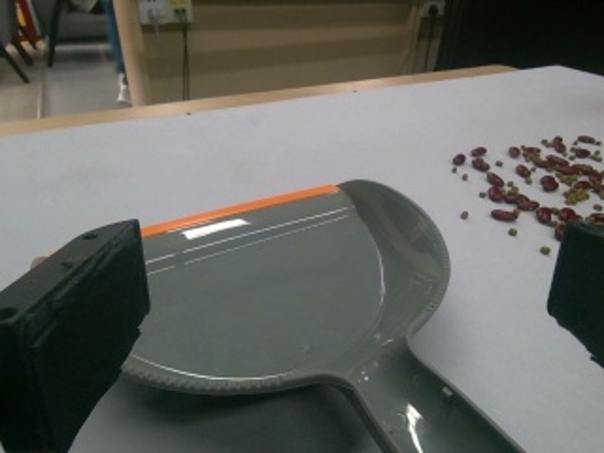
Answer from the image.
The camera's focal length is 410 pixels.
Distance to the beans @ (x=586, y=184) exceeds distance to the dustpan @ (x=282, y=284) by how much?
[A] 10 cm [B] 14 cm
-> [A]
depth from camera for point (x=389, y=180)
[A] 30 cm [B] 62 cm
-> [A]
I'd like to know the distance between the dustpan @ (x=282, y=284) and the beans @ (x=586, y=184).
[A] 25 cm [B] 15 cm [C] 41 cm [D] 68 cm
-> [A]
